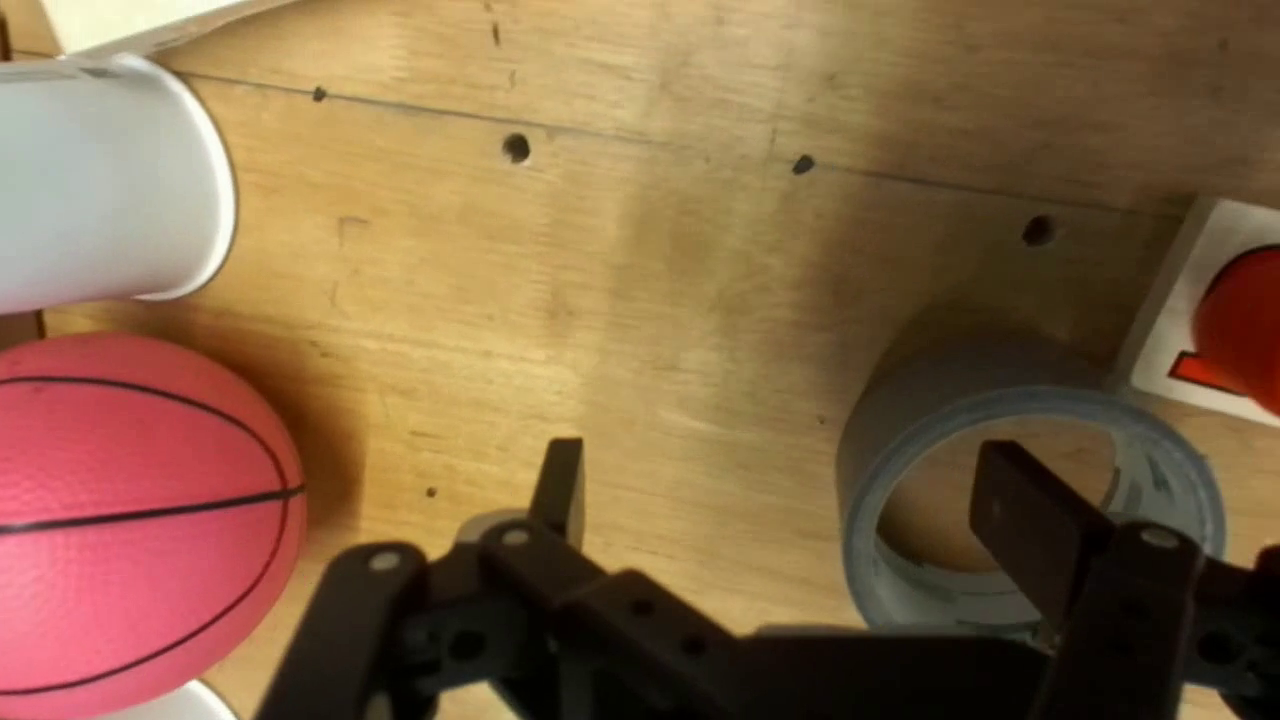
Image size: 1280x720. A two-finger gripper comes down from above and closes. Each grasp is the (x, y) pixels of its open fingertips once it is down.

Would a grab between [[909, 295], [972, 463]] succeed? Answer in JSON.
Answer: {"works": true}

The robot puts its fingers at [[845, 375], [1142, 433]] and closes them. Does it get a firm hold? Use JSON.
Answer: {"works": false, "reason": "blocked"}

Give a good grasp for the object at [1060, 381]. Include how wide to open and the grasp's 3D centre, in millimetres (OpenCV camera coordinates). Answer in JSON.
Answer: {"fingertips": [[807, 454], [1116, 328]], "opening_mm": 88, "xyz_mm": [86, 9, 206]}

